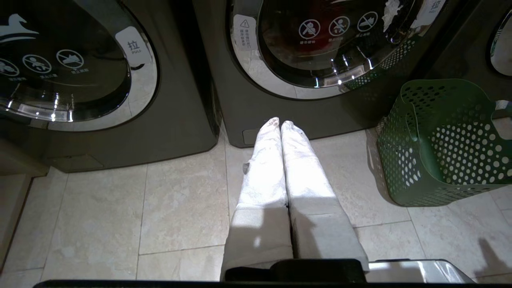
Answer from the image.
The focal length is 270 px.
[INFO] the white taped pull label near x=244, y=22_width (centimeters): 5.2
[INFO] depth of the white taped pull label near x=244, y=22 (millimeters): 606
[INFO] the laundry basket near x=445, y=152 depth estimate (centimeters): 97.5
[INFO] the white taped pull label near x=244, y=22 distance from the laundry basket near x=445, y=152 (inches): 34.9
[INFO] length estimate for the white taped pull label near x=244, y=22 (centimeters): 8.7
